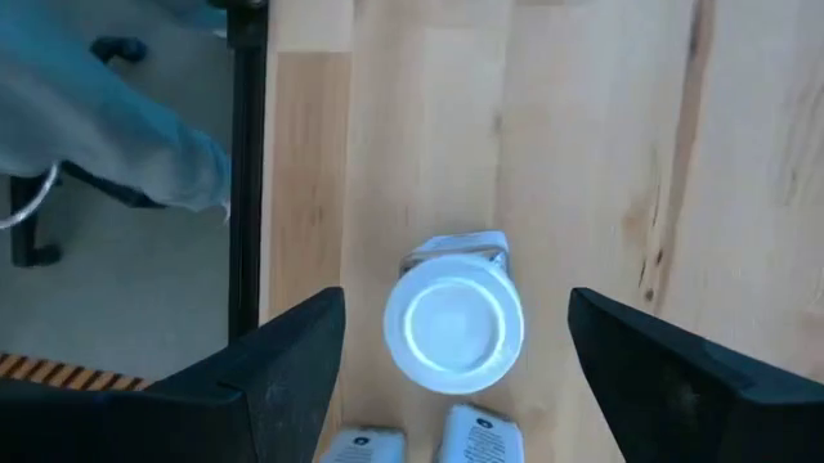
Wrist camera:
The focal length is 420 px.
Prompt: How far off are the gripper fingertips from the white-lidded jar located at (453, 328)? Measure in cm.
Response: 2.3cm

